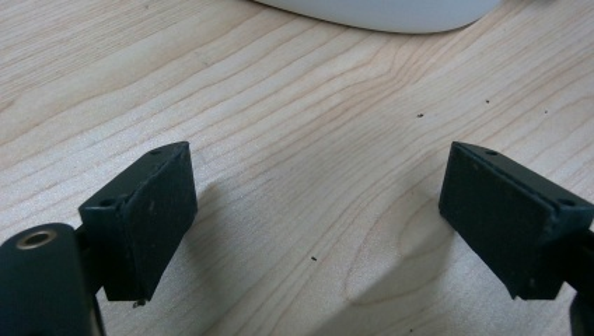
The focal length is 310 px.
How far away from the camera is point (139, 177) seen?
71mm

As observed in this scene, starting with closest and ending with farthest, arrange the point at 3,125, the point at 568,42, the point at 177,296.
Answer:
1. the point at 177,296
2. the point at 3,125
3. the point at 568,42

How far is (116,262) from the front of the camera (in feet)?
0.207

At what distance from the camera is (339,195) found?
10.3 cm

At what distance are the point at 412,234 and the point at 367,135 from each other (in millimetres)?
39

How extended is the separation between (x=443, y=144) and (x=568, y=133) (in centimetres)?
4.9

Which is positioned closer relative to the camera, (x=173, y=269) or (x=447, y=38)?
(x=173, y=269)

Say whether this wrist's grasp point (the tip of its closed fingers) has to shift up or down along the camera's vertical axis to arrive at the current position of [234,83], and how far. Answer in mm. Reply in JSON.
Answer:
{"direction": "up", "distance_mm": 36}

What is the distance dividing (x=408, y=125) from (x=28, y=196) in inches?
5.36

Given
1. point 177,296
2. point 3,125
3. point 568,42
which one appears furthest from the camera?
point 568,42

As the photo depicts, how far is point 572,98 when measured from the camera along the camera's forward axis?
12.1cm

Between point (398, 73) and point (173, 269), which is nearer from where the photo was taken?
point (173, 269)

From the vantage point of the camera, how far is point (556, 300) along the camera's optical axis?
90 millimetres

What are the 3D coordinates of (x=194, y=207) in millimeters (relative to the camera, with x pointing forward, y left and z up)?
(98, 33, -13)

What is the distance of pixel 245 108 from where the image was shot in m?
0.117

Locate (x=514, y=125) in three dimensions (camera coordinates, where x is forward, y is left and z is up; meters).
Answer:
(0.116, -0.084, 0.017)

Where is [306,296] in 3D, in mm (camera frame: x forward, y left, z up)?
(90, -3, -38)

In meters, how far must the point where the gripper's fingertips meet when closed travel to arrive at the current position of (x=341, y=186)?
0.010

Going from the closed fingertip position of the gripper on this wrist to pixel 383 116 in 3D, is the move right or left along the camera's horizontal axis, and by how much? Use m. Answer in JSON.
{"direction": "right", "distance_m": 0.023}

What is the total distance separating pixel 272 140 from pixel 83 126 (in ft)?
0.234

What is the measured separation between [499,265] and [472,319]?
30 millimetres

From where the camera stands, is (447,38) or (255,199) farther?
(447,38)

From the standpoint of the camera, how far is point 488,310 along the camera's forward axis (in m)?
0.089

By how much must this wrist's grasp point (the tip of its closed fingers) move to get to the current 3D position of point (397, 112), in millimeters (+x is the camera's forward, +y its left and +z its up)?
(6, -29, 23)

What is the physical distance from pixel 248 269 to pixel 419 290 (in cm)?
5.2

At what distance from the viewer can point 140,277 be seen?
0.214 feet

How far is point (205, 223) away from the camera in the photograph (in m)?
0.099
